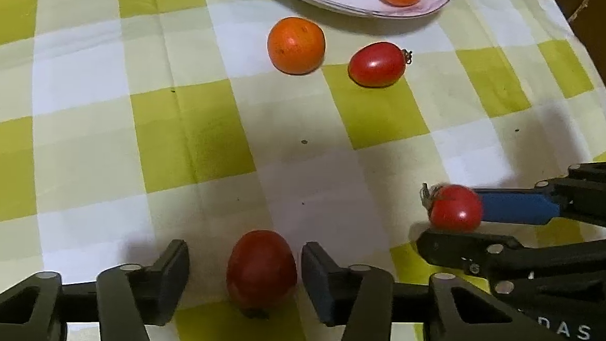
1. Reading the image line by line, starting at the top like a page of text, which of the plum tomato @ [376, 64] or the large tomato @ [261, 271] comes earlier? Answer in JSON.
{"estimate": "the plum tomato"}
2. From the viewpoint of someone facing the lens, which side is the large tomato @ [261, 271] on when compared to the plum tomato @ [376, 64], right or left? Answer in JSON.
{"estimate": "right"}
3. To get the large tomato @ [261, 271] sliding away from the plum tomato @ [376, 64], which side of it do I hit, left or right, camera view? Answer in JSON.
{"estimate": "right"}
